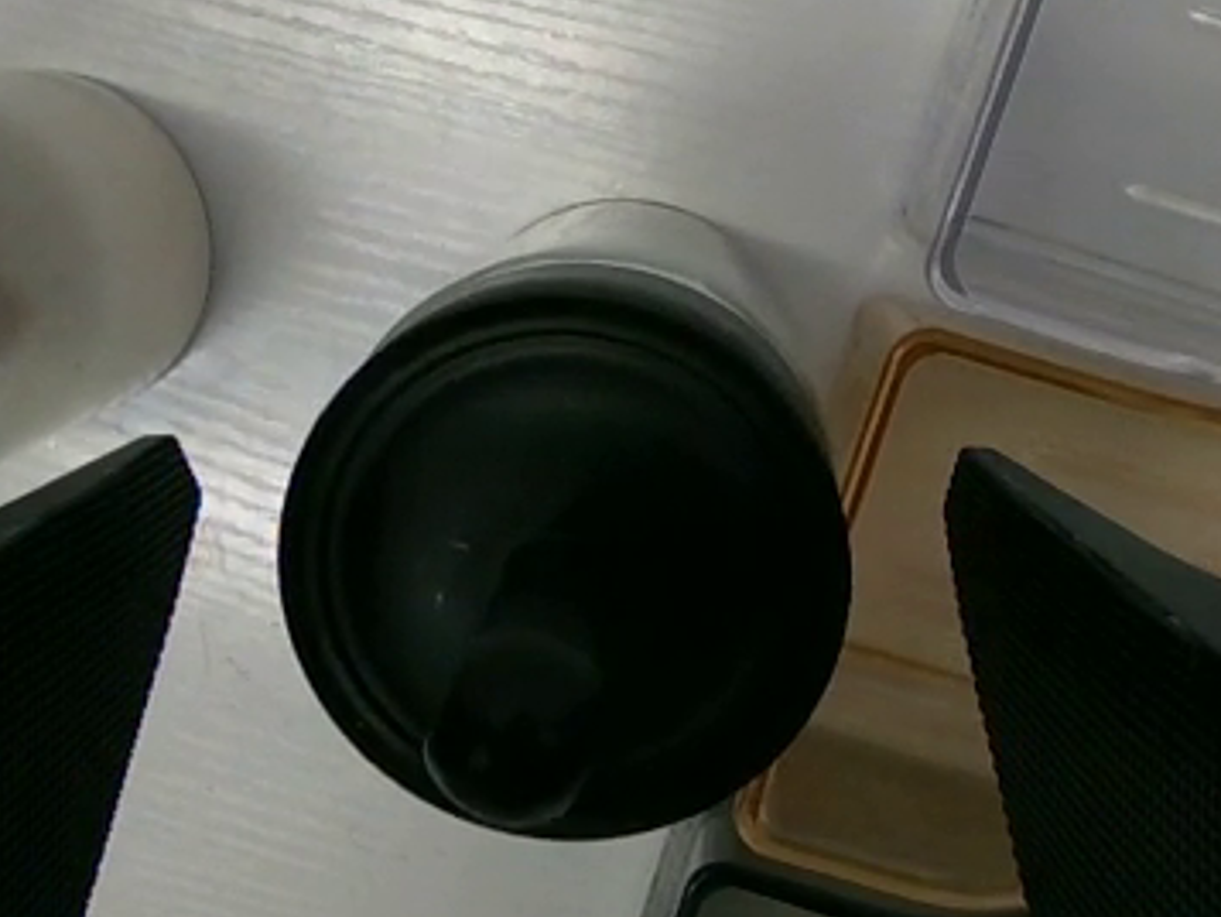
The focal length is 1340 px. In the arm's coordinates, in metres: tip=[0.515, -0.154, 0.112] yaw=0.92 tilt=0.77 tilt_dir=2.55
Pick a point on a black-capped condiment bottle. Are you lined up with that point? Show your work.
Black-capped condiment bottle: at (559, 566)
Spot straight below the gripper: (560, 465)
Error right in the picture ≈ 0.003 m
Error up in the picture ≈ -0.004 m
Picture right, in the arm's axes = (cos(yaw), sin(yaw)) = (cos(0.92), sin(0.92)) = (0.606, 0.796)
Picture up, in the arm's axes = (-sin(yaw), cos(yaw)) = (-0.796, 0.606)
Move = error right · picture right + error up · picture up = 0.003 · (0.606, 0.796) + (-0.004) · (-0.796, 0.606) = (0.005, 0.000) m
Goal = tip + move = (0.515, -0.154) + (0.005, 0.000) = (0.520, -0.154) m
Length of the move = √(0.005² + 0.000²) = 0.005 m
Lined up (within 0.02 m)? 0.005 < 0.02, so yes
